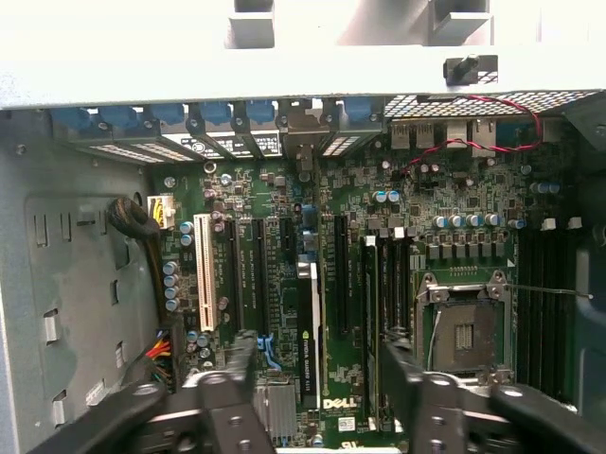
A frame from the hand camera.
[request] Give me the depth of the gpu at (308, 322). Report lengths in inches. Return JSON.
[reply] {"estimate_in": 8.5}
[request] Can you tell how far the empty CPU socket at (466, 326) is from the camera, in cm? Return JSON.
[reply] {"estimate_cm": 29.1}
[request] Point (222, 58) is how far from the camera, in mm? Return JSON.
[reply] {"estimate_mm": 126}
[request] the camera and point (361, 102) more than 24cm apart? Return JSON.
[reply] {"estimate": false}
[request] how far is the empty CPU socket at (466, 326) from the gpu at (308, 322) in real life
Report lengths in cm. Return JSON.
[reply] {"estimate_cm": 14.8}
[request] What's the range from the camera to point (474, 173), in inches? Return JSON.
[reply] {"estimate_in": 11.1}
